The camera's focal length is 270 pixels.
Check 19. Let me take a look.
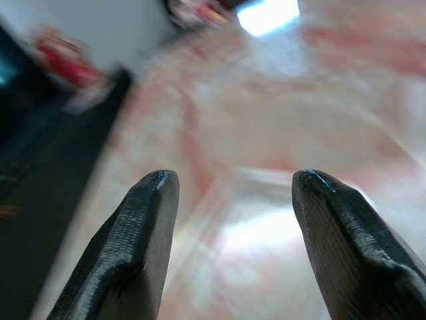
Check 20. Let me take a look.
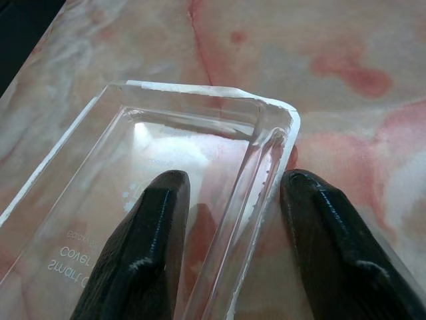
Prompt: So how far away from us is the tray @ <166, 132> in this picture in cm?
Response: 15.4 centimetres

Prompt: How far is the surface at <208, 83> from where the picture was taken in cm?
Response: 15.6 centimetres

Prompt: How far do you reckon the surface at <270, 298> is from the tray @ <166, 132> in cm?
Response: 10.0 centimetres

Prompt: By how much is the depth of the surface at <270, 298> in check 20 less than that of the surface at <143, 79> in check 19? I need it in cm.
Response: 57.4 centimetres

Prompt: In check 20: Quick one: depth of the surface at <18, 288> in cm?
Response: 11.4 centimetres

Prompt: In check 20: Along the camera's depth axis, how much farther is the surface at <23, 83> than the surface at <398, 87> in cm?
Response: 9.0 centimetres

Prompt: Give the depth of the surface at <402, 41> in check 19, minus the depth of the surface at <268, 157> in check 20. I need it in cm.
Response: 17.1 centimetres

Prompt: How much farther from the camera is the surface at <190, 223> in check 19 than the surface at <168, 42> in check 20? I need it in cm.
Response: 4.4 centimetres

